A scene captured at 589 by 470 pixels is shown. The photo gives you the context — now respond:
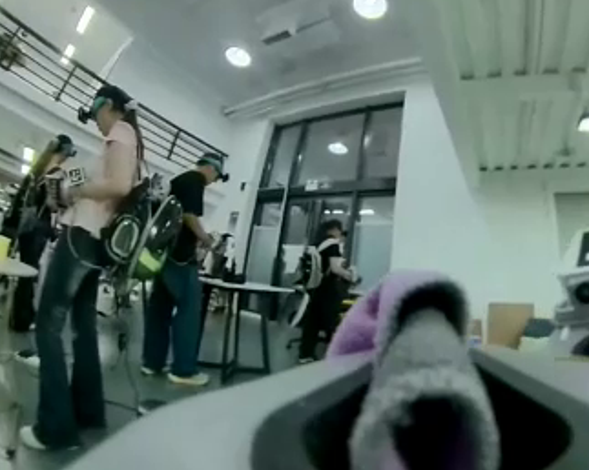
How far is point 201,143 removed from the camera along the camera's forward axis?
6914 millimetres

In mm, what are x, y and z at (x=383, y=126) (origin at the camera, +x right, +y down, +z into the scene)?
(1647, -2187, 5090)

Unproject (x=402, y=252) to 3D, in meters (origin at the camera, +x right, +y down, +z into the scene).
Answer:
(1.591, 0.285, 3.998)

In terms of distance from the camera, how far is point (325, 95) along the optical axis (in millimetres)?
5740

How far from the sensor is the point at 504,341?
9.005 feet

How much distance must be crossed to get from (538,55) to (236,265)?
590.7 centimetres

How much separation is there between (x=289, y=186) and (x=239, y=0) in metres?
3.89

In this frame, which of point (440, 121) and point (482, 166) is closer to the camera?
point (482, 166)

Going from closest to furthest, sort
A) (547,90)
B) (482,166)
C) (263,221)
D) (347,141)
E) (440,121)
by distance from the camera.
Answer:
(547,90)
(482,166)
(440,121)
(347,141)
(263,221)

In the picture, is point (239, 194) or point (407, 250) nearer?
point (407, 250)

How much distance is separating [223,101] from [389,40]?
181.40 inches

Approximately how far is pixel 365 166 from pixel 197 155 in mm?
4063

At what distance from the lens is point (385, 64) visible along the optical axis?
4573 millimetres

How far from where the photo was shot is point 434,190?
12.641ft

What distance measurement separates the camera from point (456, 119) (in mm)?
2124

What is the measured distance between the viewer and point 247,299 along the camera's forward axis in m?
6.38

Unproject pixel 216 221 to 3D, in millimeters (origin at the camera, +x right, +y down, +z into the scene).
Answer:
(-1845, -305, 6983)

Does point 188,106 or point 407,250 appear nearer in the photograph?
point 407,250

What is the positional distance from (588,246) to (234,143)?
25.975 ft

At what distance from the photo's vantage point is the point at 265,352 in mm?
2480

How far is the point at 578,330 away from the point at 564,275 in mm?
47

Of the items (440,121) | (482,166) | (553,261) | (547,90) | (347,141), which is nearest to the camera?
(547,90)

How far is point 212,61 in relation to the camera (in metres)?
6.41
